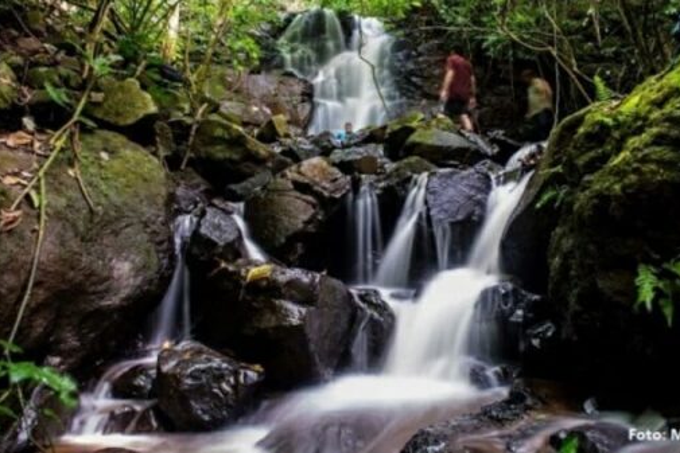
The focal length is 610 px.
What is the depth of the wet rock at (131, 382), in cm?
489.5
